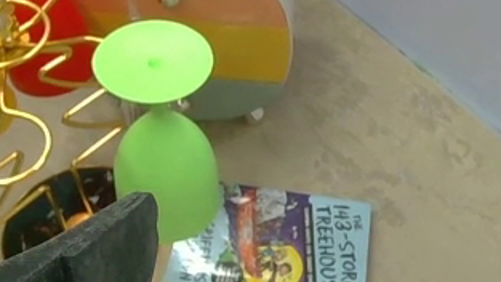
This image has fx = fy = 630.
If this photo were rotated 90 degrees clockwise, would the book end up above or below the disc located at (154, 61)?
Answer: Below
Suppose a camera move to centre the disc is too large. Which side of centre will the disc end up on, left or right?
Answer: Right
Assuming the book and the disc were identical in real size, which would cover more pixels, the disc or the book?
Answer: The disc
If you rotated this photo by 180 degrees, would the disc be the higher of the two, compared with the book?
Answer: No
